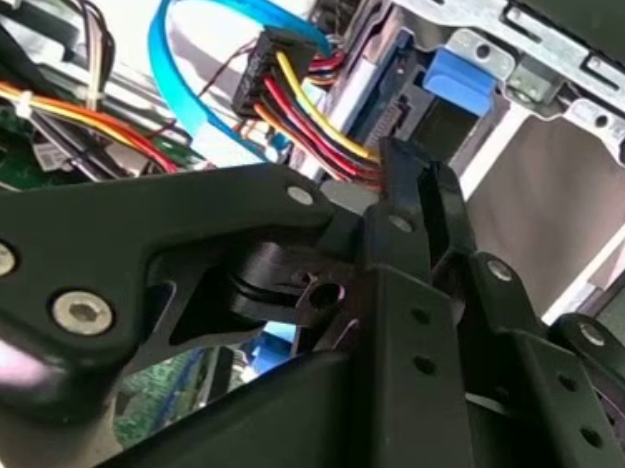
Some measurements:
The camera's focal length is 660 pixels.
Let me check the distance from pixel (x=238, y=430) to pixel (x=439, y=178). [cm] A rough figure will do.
Roughly 9 cm.
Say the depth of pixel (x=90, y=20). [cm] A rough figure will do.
Roughly 27 cm.
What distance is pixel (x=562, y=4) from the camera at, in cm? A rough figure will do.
Roughly 13 cm.
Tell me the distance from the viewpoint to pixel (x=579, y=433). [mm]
Roughly 82 mm.
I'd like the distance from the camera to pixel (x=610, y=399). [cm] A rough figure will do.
Roughly 11 cm.
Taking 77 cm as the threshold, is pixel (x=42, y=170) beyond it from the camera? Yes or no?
No.
